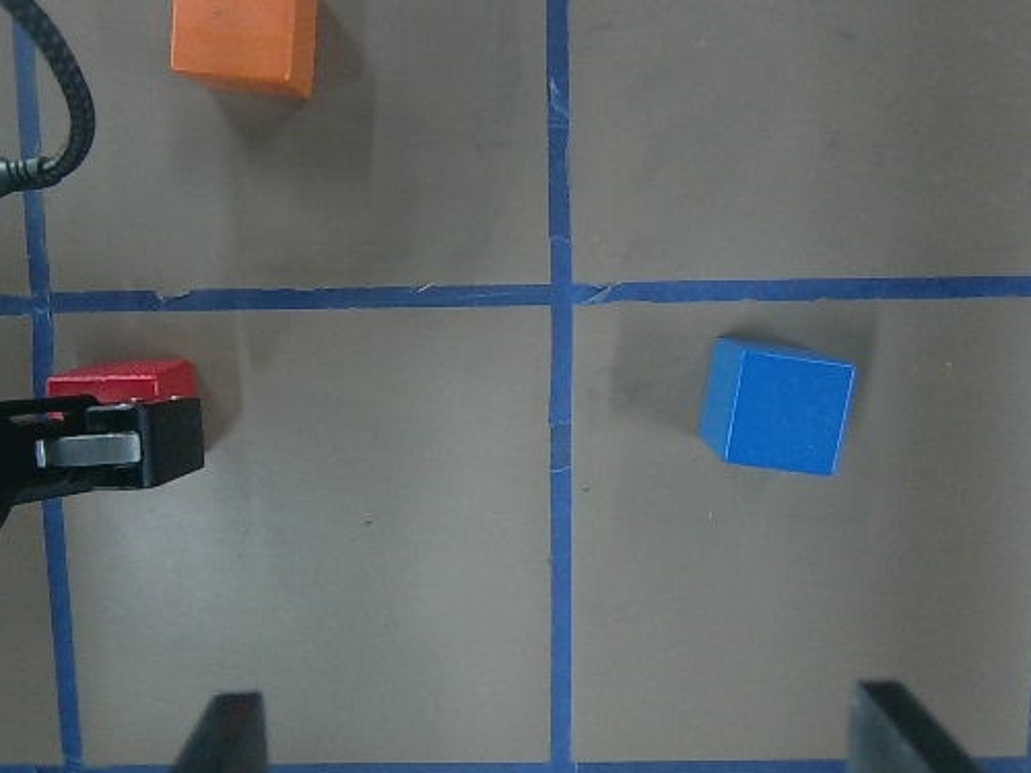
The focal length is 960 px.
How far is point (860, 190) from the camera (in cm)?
43.8
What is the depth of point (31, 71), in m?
0.44
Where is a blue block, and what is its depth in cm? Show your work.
Position in the image: (776, 398)
Edge pixels: (706, 396), (844, 419)
Size in pixels = sqrt((844 - 706)^2 + (419 - 396)^2) = 140 px
Actual size ≈ 6.1 cm
Depth = focal length * actual size / size in pixels = 960 * 6.1 / 140 = 41.8 cm
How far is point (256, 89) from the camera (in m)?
0.42
